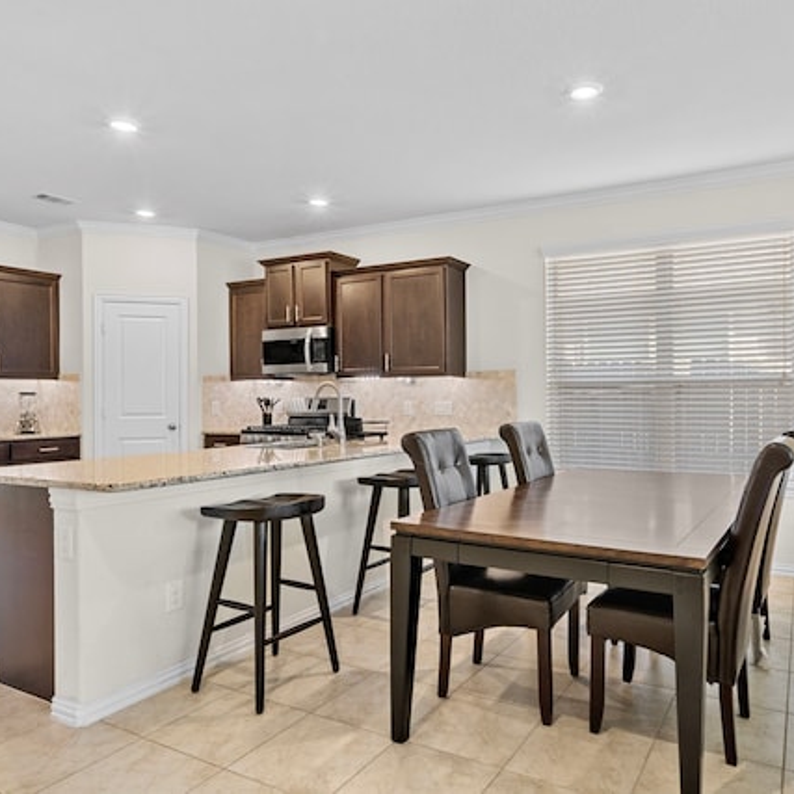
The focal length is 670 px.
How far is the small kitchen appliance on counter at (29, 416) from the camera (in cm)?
580.5
